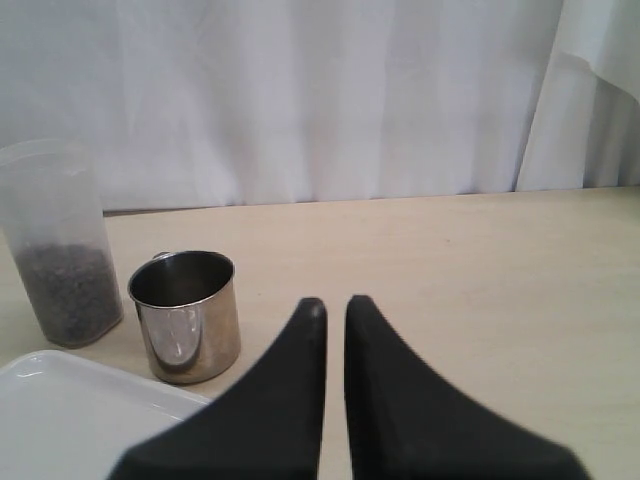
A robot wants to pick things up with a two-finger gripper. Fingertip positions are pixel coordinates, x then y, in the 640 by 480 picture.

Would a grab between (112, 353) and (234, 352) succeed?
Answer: No

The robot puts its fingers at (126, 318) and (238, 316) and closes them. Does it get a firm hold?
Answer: Yes

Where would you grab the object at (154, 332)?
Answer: [[129, 315], [241, 292]]

